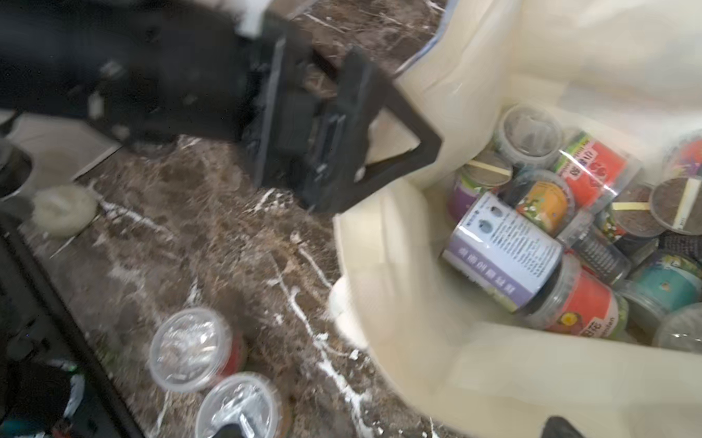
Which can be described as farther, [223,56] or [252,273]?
[252,273]

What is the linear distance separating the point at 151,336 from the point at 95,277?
0.370 ft

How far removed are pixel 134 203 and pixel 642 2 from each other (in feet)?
1.854

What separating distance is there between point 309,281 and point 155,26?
0.294 meters

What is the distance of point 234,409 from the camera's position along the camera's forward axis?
0.984 feet

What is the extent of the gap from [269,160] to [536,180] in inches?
11.50

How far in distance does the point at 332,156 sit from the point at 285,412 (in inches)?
9.87

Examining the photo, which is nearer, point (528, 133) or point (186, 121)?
point (186, 121)

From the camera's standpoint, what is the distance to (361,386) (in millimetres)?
344

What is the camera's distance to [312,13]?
24.70 inches

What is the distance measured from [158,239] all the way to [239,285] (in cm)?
12.9

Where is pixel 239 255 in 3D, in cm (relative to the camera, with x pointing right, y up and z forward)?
(-13.0, -4.3, 43.6)

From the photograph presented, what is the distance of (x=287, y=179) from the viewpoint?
171mm

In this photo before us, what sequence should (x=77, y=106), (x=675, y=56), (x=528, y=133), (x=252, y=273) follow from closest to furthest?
(x=77, y=106), (x=675, y=56), (x=528, y=133), (x=252, y=273)

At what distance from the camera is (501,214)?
0.927 ft

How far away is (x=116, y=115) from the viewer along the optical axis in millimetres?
152

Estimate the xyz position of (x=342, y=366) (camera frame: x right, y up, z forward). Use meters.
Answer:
(-0.006, -0.143, 0.356)

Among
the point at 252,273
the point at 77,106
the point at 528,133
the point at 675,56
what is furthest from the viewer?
the point at 252,273

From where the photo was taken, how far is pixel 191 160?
0.518m

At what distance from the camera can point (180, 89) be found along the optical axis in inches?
6.00

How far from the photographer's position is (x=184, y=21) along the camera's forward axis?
0.151 metres

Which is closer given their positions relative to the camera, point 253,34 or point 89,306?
point 253,34

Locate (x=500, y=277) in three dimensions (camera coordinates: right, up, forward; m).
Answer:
(0.126, -0.046, 0.277)
